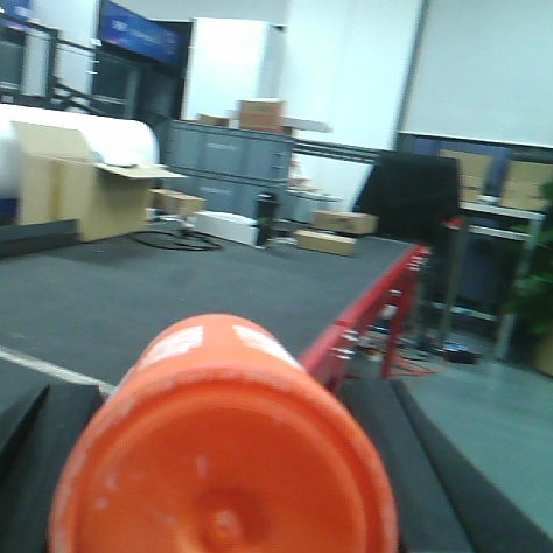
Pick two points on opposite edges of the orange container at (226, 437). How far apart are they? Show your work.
Real size ≈ 4.2 cm
Opposite edges: (81, 437), (365, 437)
Size in the image = 365 − 81 = 284 px
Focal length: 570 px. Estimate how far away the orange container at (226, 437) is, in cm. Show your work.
Distance = focal length × real size / size in the image = 570 × 4.2 / 284 = 8.4 cm
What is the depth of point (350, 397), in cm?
10.5
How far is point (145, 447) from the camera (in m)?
0.085
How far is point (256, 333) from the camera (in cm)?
13.0
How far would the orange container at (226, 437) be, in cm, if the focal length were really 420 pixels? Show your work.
Distance = focal length × real size / size in the image = 420 × 4.2 / 284 = 6.2 cm
